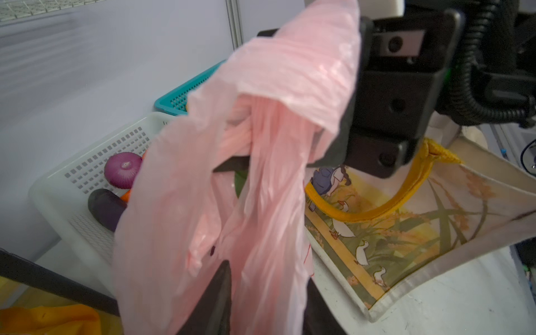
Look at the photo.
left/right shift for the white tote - 174 mm right.
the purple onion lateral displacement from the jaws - 276 mm left.
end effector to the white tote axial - 107 mm.
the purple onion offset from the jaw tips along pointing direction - 278 mm.
